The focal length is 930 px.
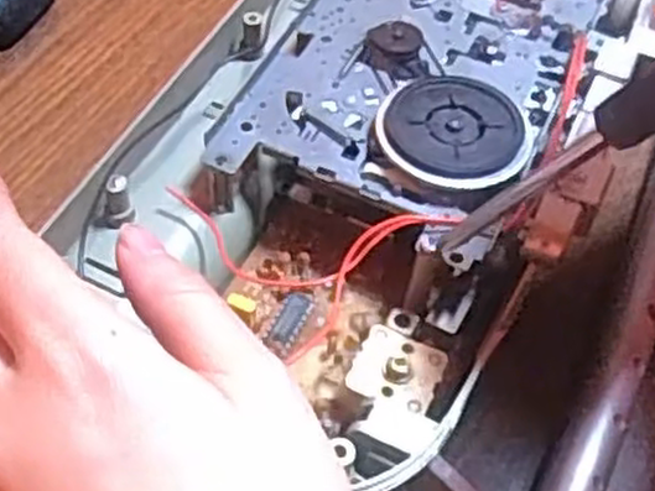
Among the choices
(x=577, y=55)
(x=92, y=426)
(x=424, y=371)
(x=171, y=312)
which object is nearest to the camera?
(x=92, y=426)

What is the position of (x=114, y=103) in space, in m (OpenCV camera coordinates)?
(-0.080, -0.054, 0.342)

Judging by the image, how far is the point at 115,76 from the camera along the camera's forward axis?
0.350 meters

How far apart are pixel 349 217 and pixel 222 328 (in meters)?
0.088

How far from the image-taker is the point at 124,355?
169mm

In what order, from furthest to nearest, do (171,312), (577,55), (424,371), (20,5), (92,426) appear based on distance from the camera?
(20,5) → (577,55) → (424,371) → (171,312) → (92,426)

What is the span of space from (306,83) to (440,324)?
82 millimetres

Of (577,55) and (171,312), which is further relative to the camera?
(577,55)

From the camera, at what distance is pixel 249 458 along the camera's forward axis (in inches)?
6.84

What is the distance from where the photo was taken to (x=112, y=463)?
16.2cm

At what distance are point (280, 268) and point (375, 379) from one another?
0.049m

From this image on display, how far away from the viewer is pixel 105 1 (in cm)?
37.9

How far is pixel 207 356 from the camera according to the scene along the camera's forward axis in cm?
18.8

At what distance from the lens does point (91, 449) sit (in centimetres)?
16.2

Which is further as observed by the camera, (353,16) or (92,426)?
(353,16)

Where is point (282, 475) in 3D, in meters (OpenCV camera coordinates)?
(-0.009, 0.043, 0.177)

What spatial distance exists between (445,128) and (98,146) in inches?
5.19

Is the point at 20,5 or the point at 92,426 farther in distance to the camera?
the point at 20,5

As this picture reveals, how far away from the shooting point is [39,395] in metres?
0.165

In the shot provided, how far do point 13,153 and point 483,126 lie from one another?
16.7 cm

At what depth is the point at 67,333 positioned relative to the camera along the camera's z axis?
0.551 feet

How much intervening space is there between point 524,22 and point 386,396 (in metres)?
0.135

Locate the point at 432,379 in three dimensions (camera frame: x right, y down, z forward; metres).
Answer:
(0.026, 0.034, 0.240)
